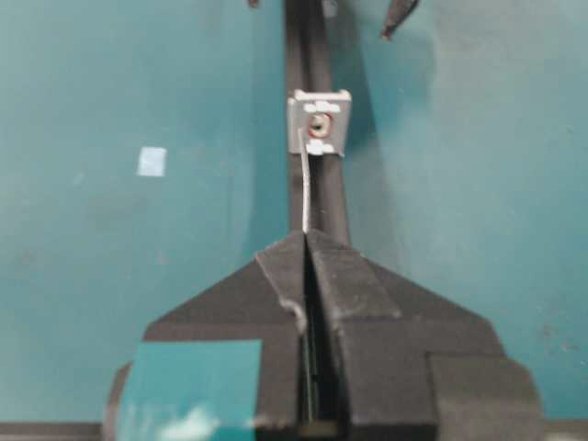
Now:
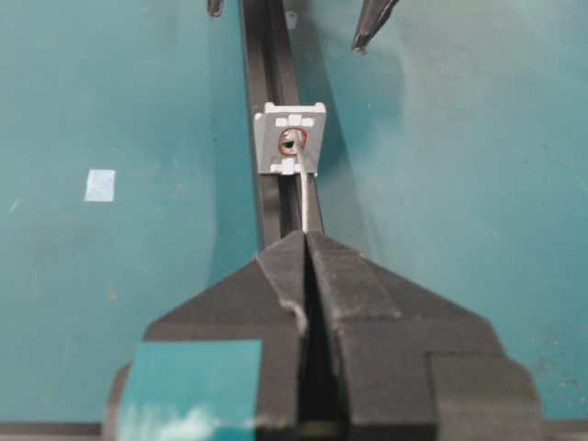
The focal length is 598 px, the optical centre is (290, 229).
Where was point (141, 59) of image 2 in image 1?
[189, 45]
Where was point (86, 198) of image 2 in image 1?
[140, 173]
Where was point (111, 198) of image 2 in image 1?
[162, 174]
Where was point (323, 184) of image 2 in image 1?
[352, 161]
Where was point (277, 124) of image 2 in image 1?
[306, 109]
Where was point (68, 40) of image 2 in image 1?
[124, 28]
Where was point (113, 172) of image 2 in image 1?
[163, 150]
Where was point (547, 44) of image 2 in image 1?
[580, 28]
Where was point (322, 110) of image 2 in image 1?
[348, 98]
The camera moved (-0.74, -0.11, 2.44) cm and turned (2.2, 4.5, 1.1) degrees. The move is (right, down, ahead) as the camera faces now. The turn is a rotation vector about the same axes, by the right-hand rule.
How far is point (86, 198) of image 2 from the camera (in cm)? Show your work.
Match in image 1: (140, 173)
Lens distortion: small
Corrected for the turn = (140, 173) rotated by (-2.2, -4.5, -1.1) degrees = (89, 198)
Disparity in x = 89 - 86 = 3 px, too small to triangulate
Depth by eye: about 23.6 cm
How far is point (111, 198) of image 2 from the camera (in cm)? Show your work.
Match in image 1: (162, 174)
Lens distortion: small
Corrected for the turn = (162, 174) rotated by (-2.2, -4.5, -1.1) degrees = (112, 199)
Disparity in x = 112 - 111 = 1 px, too small to triangulate
Depth by eye: about 23.8 cm
